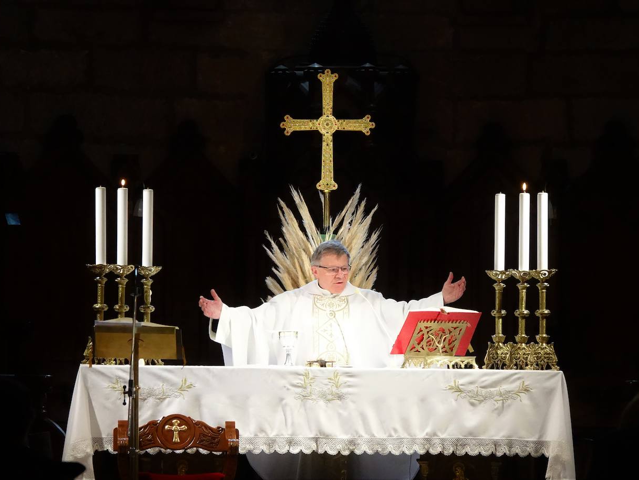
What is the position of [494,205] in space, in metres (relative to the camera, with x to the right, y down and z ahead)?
(1.43, -0.28, 16.99)

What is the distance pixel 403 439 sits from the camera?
11.9m

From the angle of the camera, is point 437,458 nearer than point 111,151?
Yes

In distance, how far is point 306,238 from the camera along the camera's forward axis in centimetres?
1540

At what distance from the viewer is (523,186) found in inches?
511

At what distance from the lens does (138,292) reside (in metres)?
10.8

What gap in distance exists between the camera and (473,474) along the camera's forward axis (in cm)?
1543

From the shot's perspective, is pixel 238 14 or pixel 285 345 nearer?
pixel 285 345

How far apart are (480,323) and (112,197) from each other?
10.4 feet

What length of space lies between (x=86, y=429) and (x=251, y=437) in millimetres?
942

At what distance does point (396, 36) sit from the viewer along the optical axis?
1759cm

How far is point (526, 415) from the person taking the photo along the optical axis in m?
12.0

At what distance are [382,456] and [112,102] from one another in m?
5.00

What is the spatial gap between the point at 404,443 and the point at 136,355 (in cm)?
186

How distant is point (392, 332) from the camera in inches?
557

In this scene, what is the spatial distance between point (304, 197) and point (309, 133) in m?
0.60

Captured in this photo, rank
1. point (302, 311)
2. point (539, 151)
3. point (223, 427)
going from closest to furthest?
point (223, 427), point (302, 311), point (539, 151)

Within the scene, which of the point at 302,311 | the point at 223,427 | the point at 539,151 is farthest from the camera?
the point at 539,151

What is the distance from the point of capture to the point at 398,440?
11.9 metres

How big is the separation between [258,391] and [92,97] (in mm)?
5972

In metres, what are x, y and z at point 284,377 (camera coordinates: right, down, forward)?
(-0.20, 0.79, 12.06)

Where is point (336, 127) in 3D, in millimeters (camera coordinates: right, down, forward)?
(123, -825, 15320)

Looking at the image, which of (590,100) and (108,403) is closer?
(108,403)
